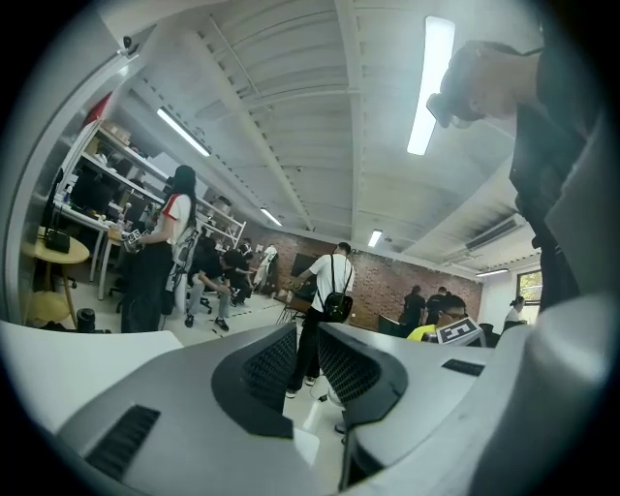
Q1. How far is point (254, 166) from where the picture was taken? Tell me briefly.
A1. Its depth is about 2.84 m.

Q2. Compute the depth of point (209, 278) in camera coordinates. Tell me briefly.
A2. About 1.78 m.

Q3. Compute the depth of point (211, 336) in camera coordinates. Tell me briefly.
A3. About 1.49 m from the camera.

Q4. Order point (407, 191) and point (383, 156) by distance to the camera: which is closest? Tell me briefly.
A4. Point (383, 156) is nearer the lens.

